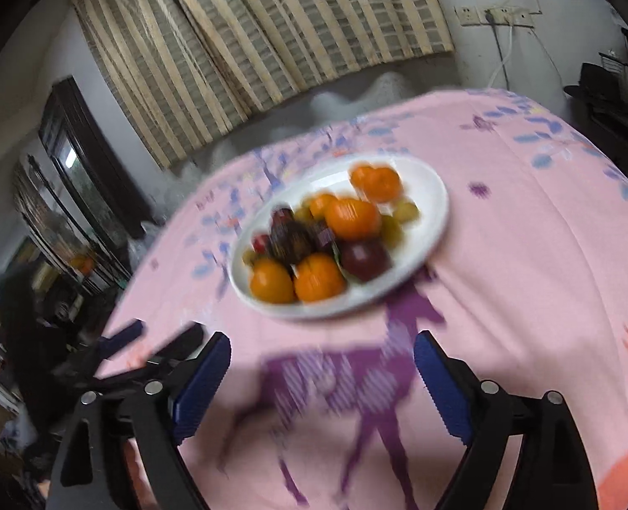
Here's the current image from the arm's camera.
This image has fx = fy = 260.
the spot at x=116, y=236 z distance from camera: 143.0 centimetres
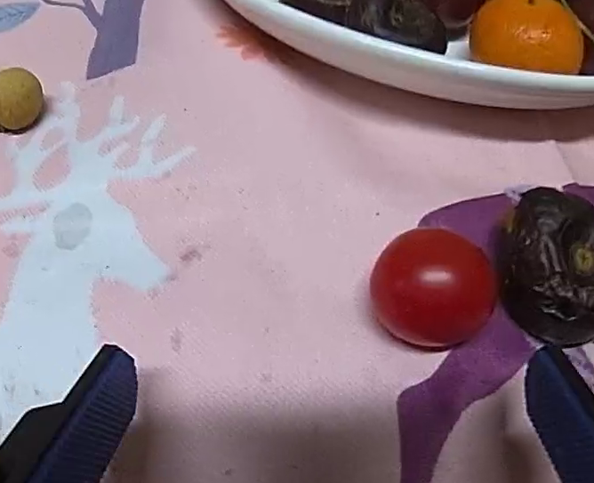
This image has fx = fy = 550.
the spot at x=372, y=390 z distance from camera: 13.1 centimetres
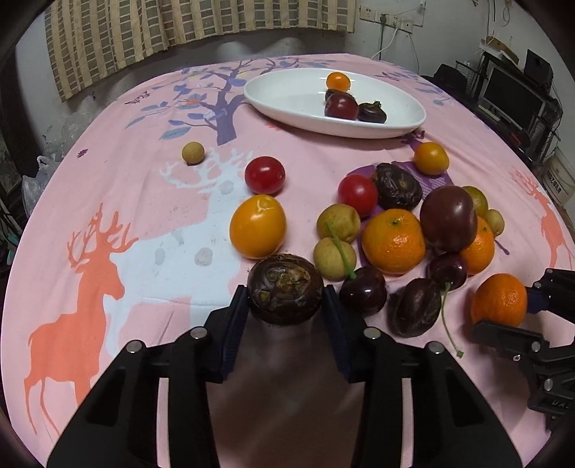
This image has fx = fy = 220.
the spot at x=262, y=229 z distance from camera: 12.1 centimetres
